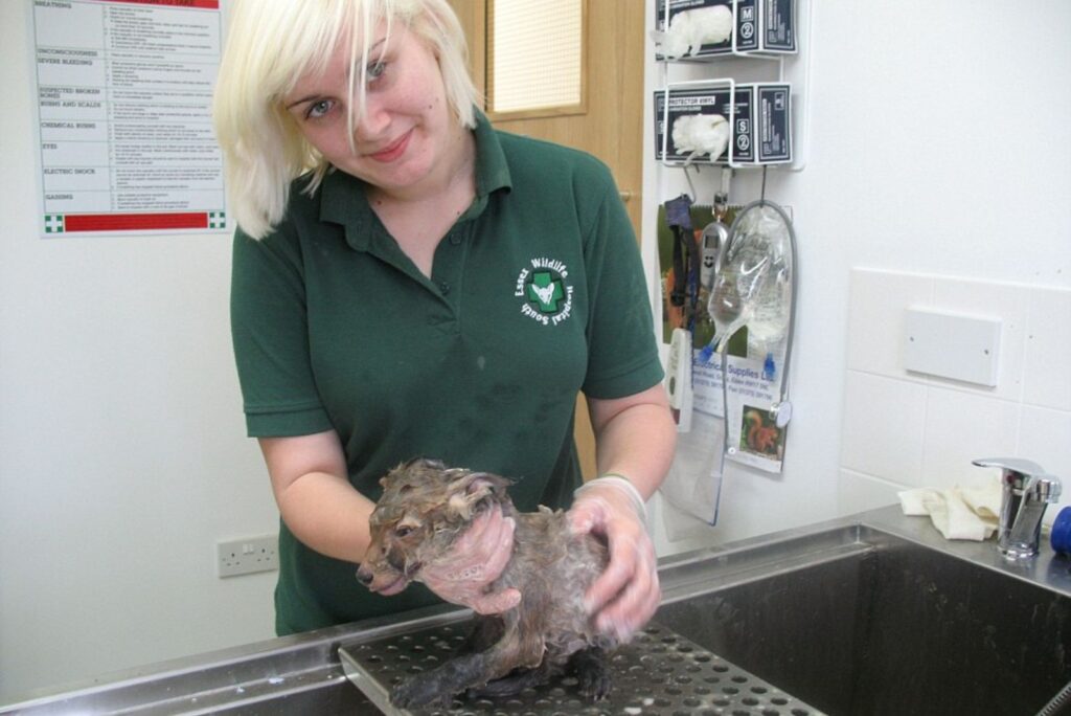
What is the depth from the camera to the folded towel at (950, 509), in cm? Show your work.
Edge pixels: (901, 510), (1001, 503)
Physical size across the view: about 13.8 cm
Size in the image = sqrt((1001 - 901)^2 + (510 - 503)^2) = 100 px
Focal length: about 1000 px
Depth = focal length * physical size / size in the image = 1000 * 13.8 / 100 = 138.0 cm
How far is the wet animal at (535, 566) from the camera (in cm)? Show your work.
Edge pixels: (357, 571), (603, 571)
Physical size across the view: about 21.4 cm
Size in the image = 603 - 357 = 246 px
Depth = focal length * physical size / size in the image = 1000 * 21.4 / 246 = 87.0 cm
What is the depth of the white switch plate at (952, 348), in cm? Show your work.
Edge pixels: (902, 340), (1000, 353)
Physical size across the view: about 14.6 cm
Size in the image = sqrt((1000 - 902)^2 + (353 - 340)^2) = 99 px
Depth = focal length * physical size / size in the image = 1000 * 14.6 / 99 = 147.5 cm
